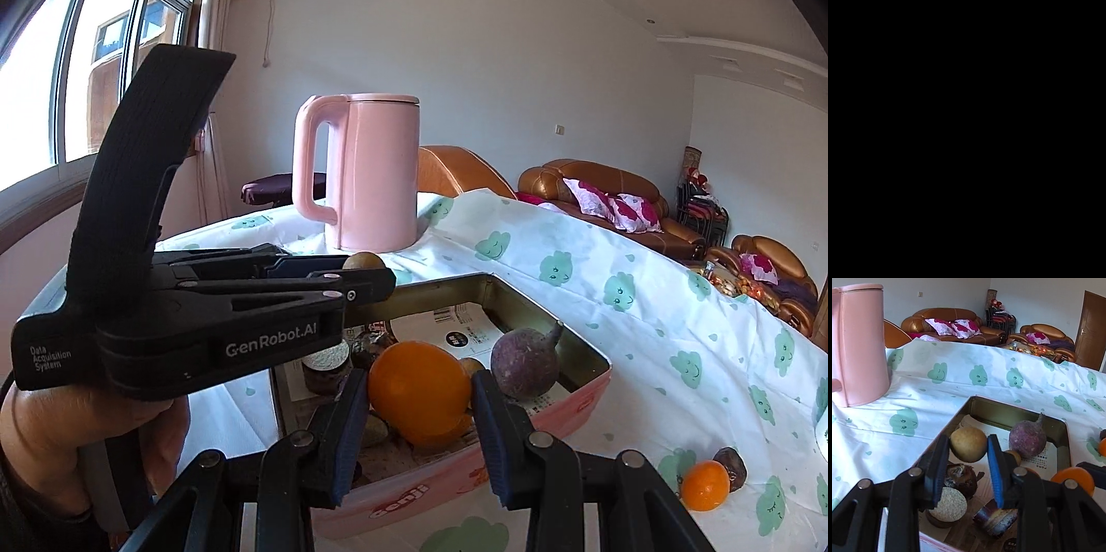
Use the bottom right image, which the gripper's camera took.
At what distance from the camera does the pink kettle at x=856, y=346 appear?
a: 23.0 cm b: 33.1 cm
a
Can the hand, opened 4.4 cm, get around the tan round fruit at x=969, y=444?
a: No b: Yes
b
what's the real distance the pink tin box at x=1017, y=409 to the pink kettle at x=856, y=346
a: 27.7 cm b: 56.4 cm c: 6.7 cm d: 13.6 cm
a
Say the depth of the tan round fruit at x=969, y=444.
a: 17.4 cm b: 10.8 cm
b
